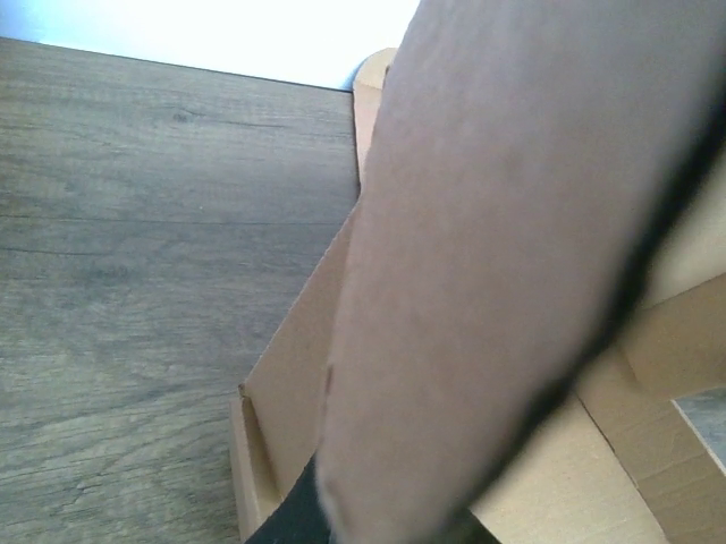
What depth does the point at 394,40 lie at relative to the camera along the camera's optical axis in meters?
0.530

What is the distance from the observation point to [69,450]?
222 mm

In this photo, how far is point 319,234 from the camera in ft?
1.209

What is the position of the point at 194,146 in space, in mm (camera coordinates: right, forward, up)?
(-153, 391, 114)

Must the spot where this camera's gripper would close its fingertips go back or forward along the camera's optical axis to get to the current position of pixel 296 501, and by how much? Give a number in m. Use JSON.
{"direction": "back", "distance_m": 0.037}

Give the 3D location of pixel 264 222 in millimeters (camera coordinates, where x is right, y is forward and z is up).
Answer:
(-83, 359, 43)

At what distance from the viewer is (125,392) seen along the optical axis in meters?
0.247

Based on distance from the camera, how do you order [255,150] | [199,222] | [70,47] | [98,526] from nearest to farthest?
[98,526] < [199,222] < [255,150] < [70,47]

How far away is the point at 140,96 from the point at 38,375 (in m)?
0.285

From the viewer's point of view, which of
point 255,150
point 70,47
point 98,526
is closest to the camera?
point 98,526

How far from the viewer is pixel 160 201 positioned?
1.119ft

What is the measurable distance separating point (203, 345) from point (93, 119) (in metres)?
0.242

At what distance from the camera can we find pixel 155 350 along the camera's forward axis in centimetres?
26.7

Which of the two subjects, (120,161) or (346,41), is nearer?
(120,161)

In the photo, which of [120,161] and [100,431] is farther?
[120,161]

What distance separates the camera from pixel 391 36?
0.526 meters

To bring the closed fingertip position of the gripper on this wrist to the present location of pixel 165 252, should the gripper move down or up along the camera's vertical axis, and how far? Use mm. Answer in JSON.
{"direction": "up", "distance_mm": 52}

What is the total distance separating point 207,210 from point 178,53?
246 millimetres

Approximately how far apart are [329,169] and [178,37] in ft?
0.747

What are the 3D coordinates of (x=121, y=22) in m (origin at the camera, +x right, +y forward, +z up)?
(-0.249, 0.446, 0.258)

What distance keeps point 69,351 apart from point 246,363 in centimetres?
9.9

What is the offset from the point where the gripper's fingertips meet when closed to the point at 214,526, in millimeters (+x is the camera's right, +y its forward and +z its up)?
(-77, 125, -91)

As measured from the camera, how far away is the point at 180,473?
230 mm

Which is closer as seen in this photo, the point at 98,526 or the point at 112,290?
the point at 98,526

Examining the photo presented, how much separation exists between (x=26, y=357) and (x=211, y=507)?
0.434 ft

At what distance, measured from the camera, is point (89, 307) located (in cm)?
27.1

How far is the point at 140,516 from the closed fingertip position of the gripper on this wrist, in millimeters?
182
